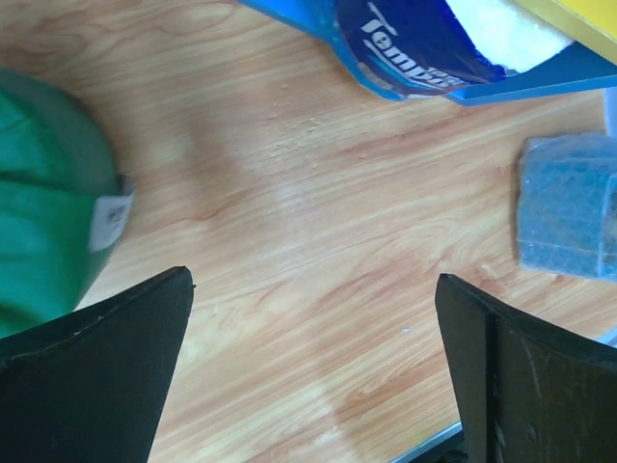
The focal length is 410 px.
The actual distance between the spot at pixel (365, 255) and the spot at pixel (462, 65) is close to 15.9 cm.
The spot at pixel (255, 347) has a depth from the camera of 29.2 cm.
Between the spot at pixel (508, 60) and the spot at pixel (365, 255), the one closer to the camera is the spot at pixel (508, 60).
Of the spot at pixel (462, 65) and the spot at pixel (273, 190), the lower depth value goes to the spot at pixel (462, 65).
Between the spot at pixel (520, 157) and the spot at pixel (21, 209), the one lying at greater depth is the spot at pixel (520, 157).
